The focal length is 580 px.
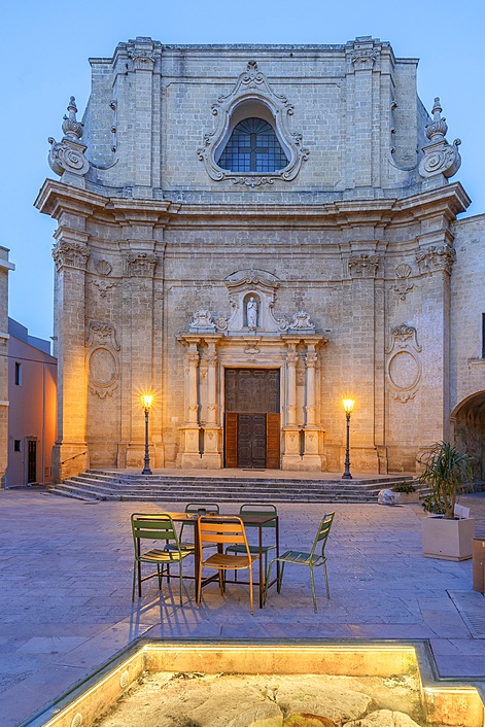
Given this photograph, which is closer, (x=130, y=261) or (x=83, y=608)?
(x=83, y=608)

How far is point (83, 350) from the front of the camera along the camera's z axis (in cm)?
1971

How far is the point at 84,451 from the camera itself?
63.2 feet

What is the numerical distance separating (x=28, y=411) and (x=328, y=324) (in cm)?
1444

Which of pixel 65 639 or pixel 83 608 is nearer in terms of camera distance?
pixel 65 639

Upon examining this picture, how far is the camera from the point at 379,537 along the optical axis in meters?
9.56

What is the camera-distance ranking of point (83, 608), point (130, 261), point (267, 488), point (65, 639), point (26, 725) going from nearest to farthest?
point (26, 725) < point (65, 639) < point (83, 608) < point (267, 488) < point (130, 261)

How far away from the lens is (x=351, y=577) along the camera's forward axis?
22.0 ft

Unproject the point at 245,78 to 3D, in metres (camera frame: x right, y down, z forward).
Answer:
(0.14, -10.24, 21.50)

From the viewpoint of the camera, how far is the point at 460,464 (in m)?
8.83

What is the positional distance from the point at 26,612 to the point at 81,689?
2157mm

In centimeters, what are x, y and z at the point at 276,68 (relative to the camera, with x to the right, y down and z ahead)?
(125, -1064, 2151)

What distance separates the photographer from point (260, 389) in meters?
20.5

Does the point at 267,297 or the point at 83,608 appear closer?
the point at 83,608

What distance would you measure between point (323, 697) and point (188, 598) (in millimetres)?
2406

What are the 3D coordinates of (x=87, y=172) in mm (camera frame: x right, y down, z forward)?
(-5198, -6405, 20286)

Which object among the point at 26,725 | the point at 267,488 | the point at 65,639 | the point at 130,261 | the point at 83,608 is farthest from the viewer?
the point at 130,261

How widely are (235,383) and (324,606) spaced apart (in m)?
15.2

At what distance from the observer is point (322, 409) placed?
20.0 metres

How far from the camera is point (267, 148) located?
22.3 m

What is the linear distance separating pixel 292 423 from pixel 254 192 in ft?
27.5

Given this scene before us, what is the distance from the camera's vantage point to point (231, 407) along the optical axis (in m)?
20.5

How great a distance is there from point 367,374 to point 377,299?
2.63 meters
